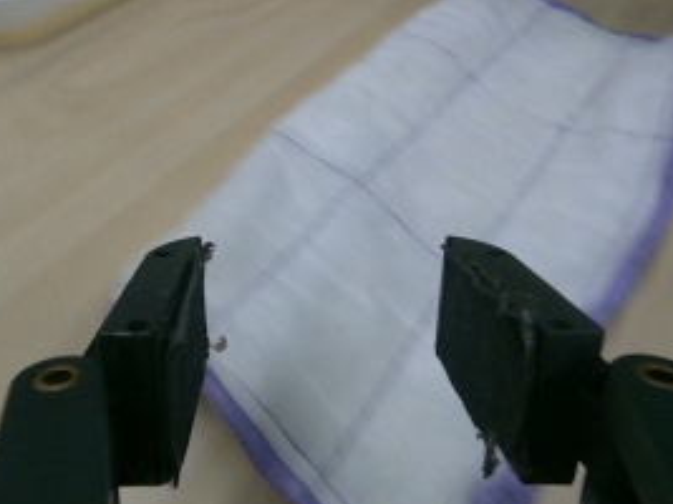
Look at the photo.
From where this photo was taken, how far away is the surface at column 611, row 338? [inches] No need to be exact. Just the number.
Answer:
8
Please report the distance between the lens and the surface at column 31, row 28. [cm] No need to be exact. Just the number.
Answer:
24
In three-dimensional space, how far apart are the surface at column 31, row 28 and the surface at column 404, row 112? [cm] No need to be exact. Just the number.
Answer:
18
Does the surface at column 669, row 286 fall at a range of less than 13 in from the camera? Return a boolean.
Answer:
True
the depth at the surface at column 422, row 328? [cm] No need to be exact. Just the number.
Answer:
18
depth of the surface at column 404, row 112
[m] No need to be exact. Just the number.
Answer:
0.25
